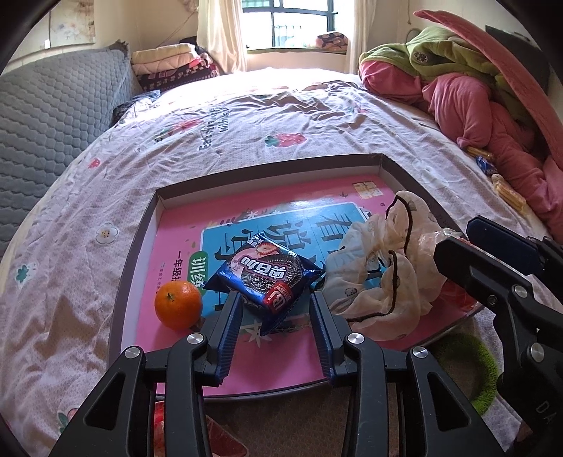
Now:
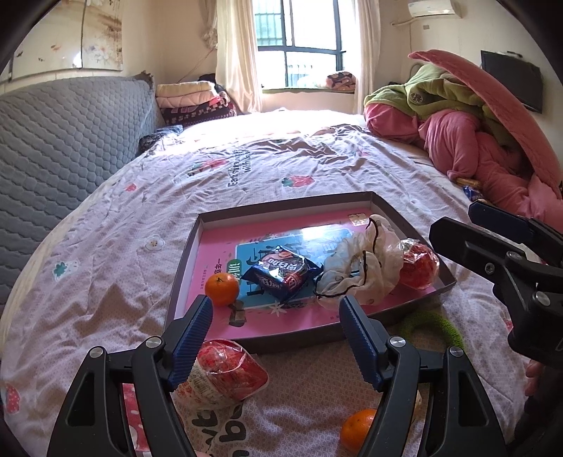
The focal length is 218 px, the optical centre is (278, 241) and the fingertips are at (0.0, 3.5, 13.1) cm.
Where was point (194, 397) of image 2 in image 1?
out of view
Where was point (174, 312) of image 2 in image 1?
[120, 336]
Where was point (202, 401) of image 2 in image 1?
out of view
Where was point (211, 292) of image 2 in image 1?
[162, 314]
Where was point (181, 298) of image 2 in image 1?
[130, 314]
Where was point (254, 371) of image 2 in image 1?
[225, 451]
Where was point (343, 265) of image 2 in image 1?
[356, 268]
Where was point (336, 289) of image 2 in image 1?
[349, 313]
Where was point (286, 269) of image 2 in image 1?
[268, 277]
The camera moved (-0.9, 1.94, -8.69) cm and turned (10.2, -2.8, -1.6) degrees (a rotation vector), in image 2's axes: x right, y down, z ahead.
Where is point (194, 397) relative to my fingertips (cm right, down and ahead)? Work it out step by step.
Match in image 1: out of view, so can't triangulate
Depth by eye ≈ 11.5 cm
Right of the camera ≈ -5.9 cm
Down from the camera ≈ 10.9 cm
Offset = (right, down, depth) - fingertips = (-5.9, 10.9, 11.5) - (0.0, 3.5, 13.1) = (-5.9, 7.4, -1.6) cm
Is that point where the fingertips would close? no
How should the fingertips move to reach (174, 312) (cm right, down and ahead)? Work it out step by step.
Match in image 1: (120, 336)
Lens distortion: too large to triangulate
Depth by eye ≈ 19.6 cm
Right of the camera ≈ -10.7 cm
Down from the camera ≈ 7.3 cm
Offset = (right, down, depth) - fingertips = (-10.7, 7.3, 19.6) - (0.0, 3.5, 13.1) = (-10.7, 3.8, 6.5) cm
Is that point where the fingertips would close? no
